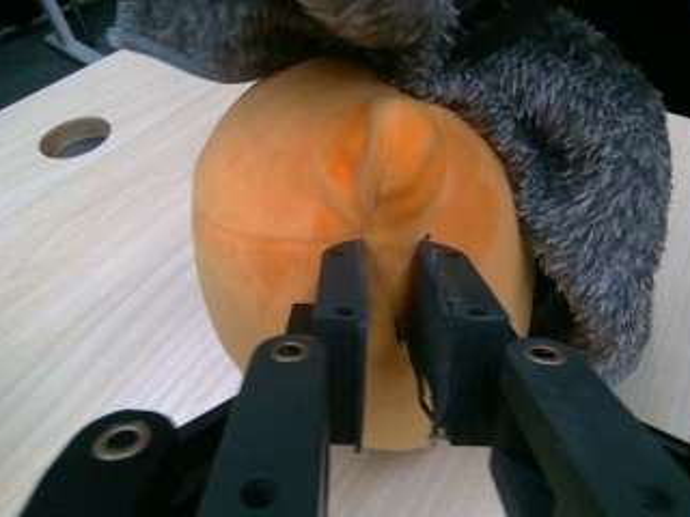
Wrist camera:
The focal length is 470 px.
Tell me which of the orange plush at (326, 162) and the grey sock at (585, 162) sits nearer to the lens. The orange plush
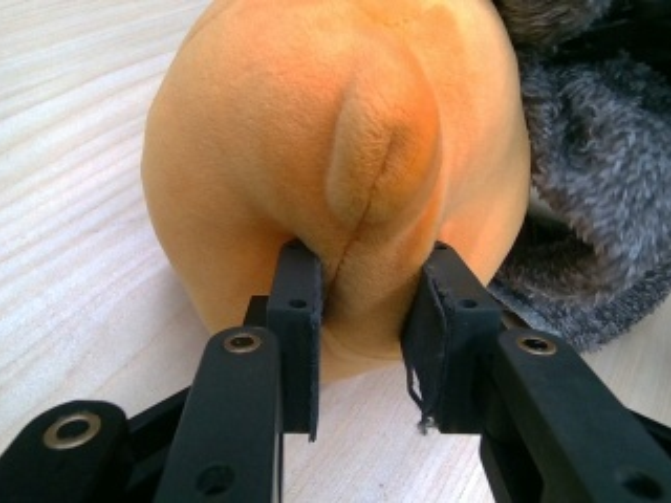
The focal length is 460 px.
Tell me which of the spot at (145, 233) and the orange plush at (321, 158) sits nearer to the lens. The orange plush at (321, 158)
